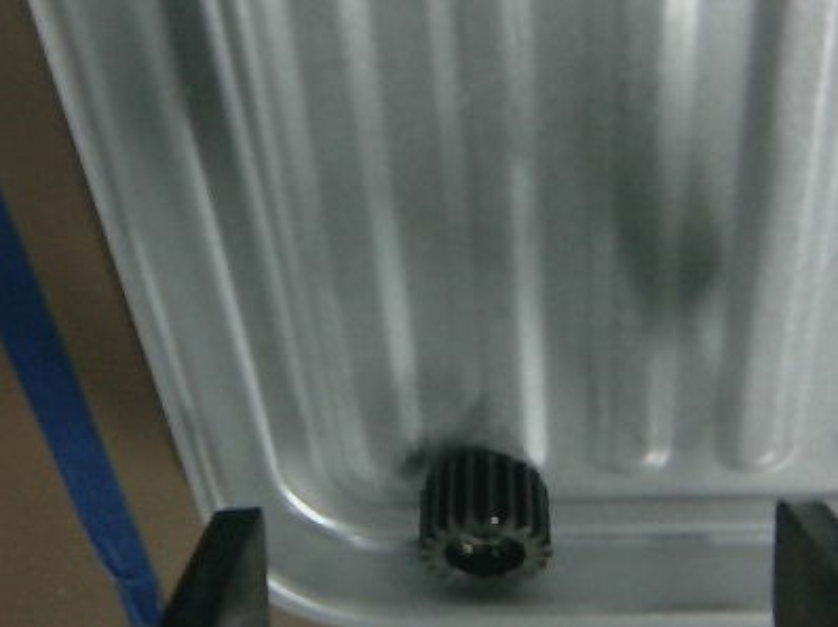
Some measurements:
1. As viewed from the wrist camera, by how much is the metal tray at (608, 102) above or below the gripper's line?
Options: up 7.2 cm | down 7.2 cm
up 7.2 cm
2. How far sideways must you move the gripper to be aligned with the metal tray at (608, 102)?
Right 1.0 cm.
